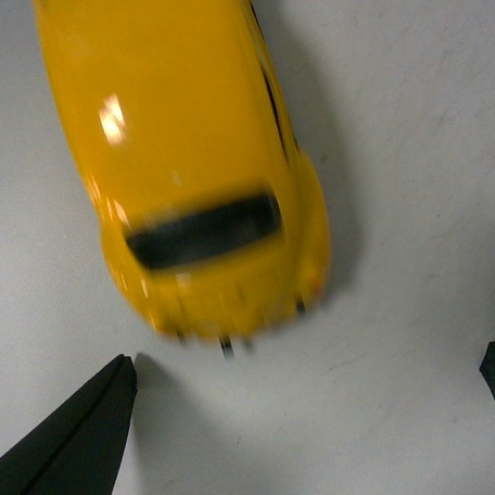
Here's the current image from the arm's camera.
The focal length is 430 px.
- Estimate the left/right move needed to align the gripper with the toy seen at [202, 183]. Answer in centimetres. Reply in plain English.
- The lateral shift required before the jaws line up with the toy seen at [202, 183] is 1.7 centimetres left.
